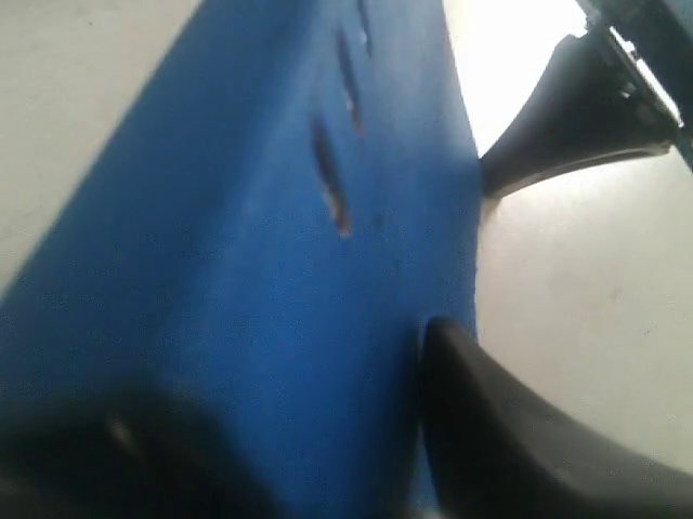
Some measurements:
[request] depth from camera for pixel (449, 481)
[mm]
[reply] I'd say 108 millimeters.
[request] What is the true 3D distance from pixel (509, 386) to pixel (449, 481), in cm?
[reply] I get 3.2 centimeters.
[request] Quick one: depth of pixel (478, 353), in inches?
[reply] Looks like 4.0 inches.
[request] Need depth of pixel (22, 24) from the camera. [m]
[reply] Estimated at 0.199 meters.
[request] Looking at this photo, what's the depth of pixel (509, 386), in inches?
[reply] About 3.5 inches from the camera.
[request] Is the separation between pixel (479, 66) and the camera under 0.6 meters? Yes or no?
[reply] Yes.
